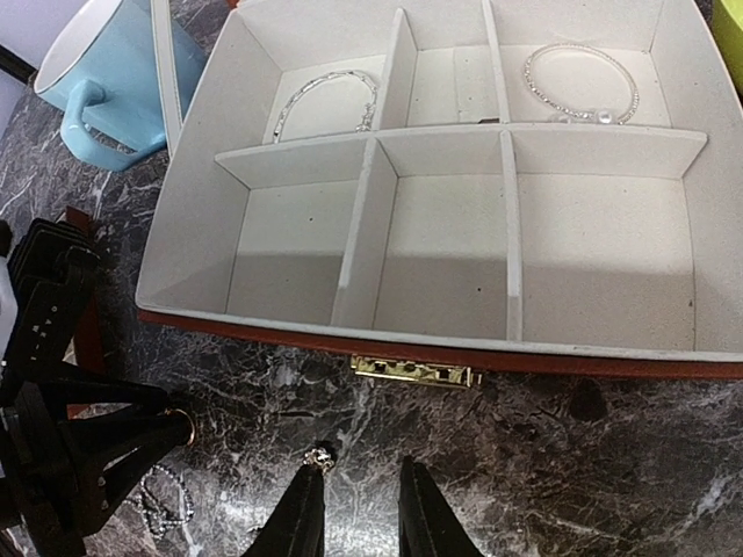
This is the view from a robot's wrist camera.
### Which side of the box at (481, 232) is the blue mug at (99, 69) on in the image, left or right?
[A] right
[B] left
B

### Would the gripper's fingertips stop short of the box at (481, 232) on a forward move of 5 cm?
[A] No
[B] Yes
B

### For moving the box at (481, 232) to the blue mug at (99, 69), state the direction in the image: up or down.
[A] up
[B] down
A

